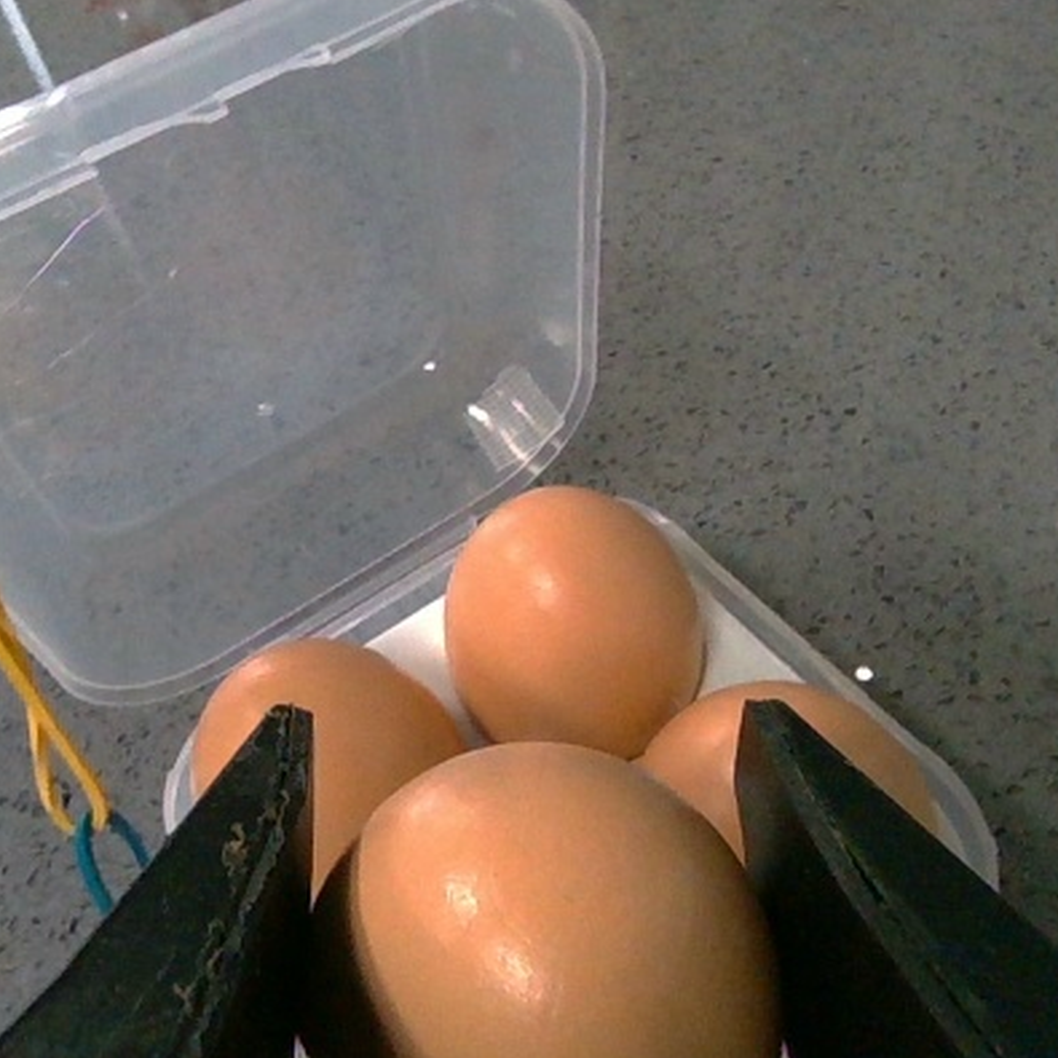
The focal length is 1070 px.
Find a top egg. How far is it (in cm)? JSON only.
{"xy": [569, 620], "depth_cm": 15.7}
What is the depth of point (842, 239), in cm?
28.3
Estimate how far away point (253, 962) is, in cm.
7.5
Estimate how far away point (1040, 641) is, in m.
0.198
